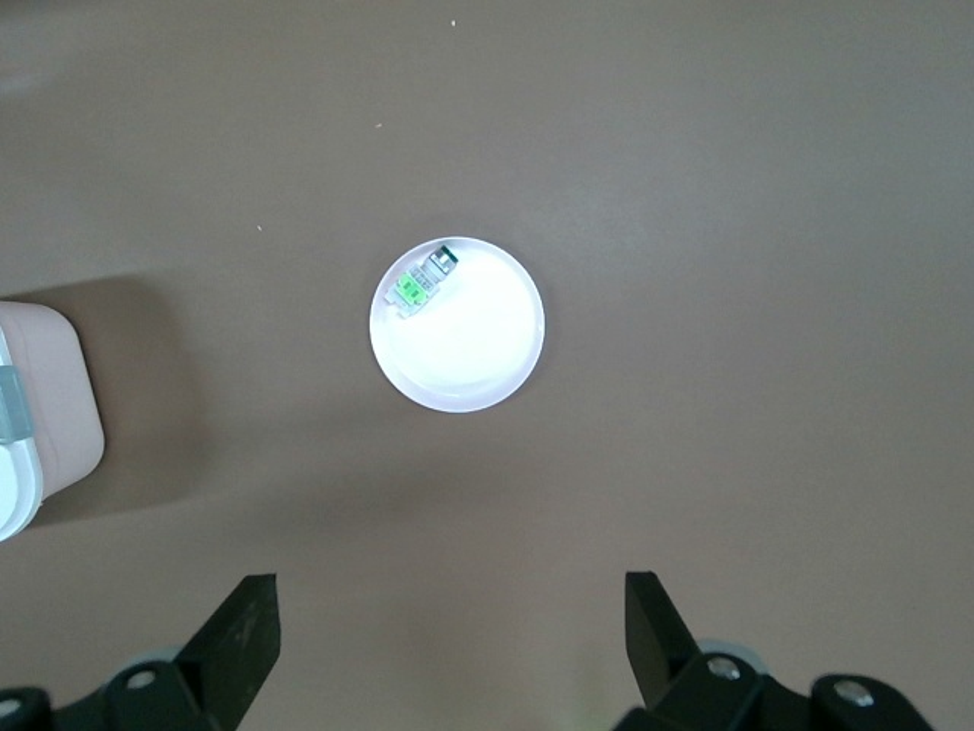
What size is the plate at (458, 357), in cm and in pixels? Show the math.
Real size ≈ 18.6 cm
Edges: (457, 236), (457, 411)
Apparent size = 411 - 236 = 175 px
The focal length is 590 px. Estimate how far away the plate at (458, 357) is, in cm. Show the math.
Distance from the camera = focal length · real size / apparent size = 590 · 18.6 / 175 = 62.7 cm
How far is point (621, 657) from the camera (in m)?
0.682
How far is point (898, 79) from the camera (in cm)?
60.4
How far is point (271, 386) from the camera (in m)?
0.647
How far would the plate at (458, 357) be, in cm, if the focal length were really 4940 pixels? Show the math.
Distance from the camera = focal length · real size / apparent size = 4940 · 18.6 / 175 = 525.1 cm
